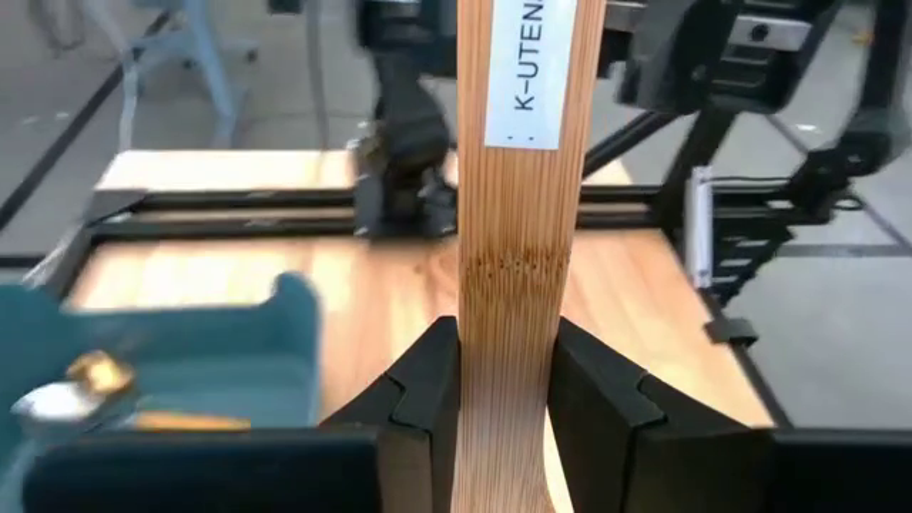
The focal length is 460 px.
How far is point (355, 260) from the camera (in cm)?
56.1
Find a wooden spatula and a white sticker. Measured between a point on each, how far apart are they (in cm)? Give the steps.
Wooden spatula: pixel (516, 214), depth ≈ 8.0 cm
White sticker: pixel (530, 71), depth ≈ 7.0 cm
Offset in the image plane ≈ 2.1 cm
Depth offset = 8.0 - 7.0 = 1.0 cm
Straight-line distance = √(offset in the image plane² + depth offset²) = √(2.1² + 1.0²) = 2.3 cm
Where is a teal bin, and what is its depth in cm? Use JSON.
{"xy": [214, 355], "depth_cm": 43.9}
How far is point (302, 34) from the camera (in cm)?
293.3
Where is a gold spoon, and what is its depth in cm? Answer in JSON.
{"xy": [99, 374], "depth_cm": 40.8}
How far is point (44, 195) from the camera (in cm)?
180.5
